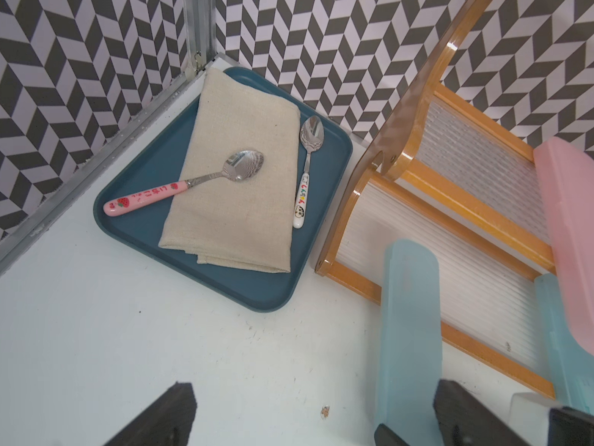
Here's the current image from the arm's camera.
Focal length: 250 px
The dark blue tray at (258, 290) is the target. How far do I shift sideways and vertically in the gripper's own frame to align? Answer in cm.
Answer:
Left 5.2 centimeters; down 9.8 centimeters.
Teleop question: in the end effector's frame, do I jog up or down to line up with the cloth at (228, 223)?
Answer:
Down.
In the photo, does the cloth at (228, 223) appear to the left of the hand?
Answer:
Yes.
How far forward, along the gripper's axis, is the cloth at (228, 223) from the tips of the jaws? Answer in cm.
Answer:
22.8 centimeters.
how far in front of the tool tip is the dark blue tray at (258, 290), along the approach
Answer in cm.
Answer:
18.8 centimeters.
